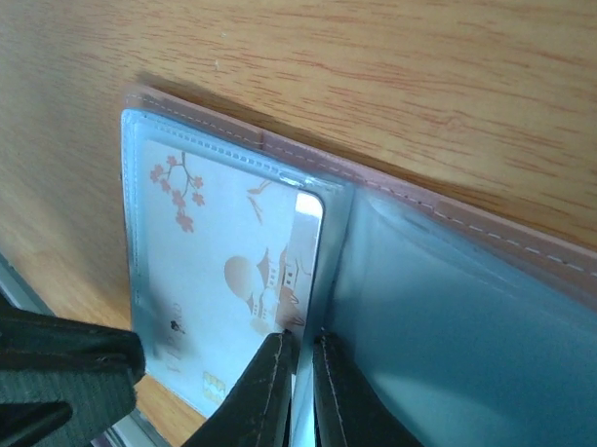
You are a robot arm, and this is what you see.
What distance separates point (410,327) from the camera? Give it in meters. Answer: Around 0.076 meters.
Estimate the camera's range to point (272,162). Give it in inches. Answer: About 3.2 inches.
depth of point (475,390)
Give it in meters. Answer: It's 0.071 meters away.
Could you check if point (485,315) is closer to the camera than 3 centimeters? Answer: no
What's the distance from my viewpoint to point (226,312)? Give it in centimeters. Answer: Roughly 10.3 centimeters.
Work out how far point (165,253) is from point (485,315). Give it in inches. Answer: They're about 3.3 inches apart.
